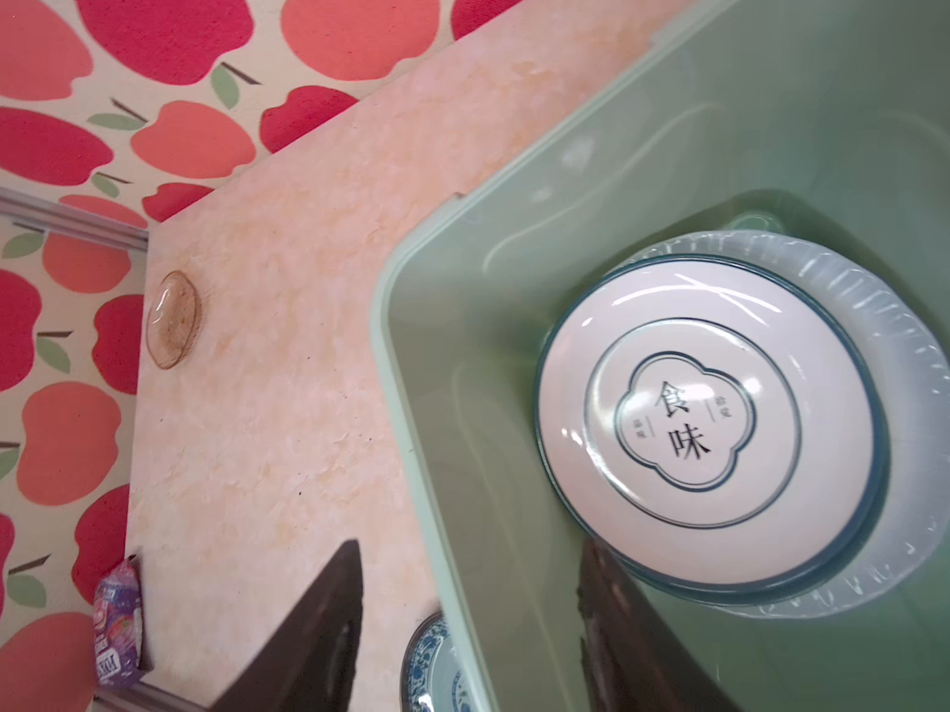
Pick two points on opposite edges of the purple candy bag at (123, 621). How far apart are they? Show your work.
Physical size ≈ 7.7 cm
Edge pixels: (92, 624), (143, 620)
Size in pixels = √((143 − 92)² + (624 − 620)²) = 51 px
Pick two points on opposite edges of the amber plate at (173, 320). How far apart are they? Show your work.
Physical size ≈ 14.9 cm
Edge pixels: (156, 364), (190, 279)
Size in pixels = √((190 − 156)² + (364 − 279)²) = 92 px
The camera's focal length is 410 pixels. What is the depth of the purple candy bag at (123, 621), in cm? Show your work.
Depth = focal length × physical size ÷ size in pixels = 410 × 7.7 ÷ 51 = 61.9 cm
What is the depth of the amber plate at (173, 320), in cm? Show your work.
Depth = focal length × physical size ÷ size in pixels = 410 × 14.9 ÷ 92 = 66.4 cm
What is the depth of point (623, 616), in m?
0.074
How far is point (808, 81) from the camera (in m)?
0.175
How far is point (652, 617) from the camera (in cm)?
7.3
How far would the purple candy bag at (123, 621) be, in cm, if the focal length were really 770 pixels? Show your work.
Depth = focal length × physical size ÷ size in pixels = 770 × 7.7 ÷ 51 = 116.3 cm
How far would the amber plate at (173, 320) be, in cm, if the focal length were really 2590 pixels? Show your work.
Depth = focal length × physical size ÷ size in pixels = 2590 × 14.9 ÷ 92 = 419.5 cm
